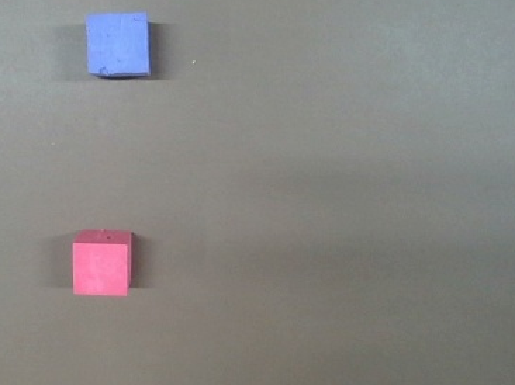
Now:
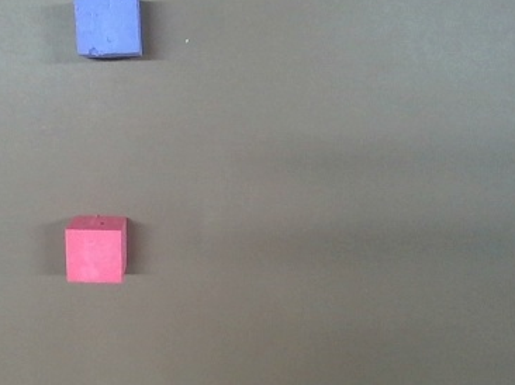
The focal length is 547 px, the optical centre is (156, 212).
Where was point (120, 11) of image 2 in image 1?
[131, 33]
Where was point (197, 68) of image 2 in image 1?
[203, 88]
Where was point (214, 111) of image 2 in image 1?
[219, 130]
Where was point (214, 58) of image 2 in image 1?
[220, 78]
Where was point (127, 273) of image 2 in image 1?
[132, 286]
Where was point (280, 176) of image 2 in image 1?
[283, 194]
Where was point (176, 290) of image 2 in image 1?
[179, 304]
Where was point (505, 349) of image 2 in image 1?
[502, 366]
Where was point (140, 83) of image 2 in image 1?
[147, 102]
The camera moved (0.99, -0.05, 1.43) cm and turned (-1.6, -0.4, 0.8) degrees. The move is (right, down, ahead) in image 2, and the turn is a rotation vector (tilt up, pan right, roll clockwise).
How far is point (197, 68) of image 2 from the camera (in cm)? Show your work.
In image 1: (203, 88)
Lens distortion: small
With the camera's turn undone = (203, 88) rotated by (1.6, 0.4, -0.8) degrees = (205, 71)
Parallax in x = 205 - 197 = 8 px, too small to triangulate
Estimated depth: about 59.3 cm
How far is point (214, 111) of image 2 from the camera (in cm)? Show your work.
In image 1: (219, 130)
Lens distortion: small
With the camera's turn undone = (219, 130) rotated by (1.6, 0.4, -0.8) degrees = (222, 113)
Parallax in x = 222 - 214 = 8 px, too small to triangulate
Estimated depth: about 60.3 cm
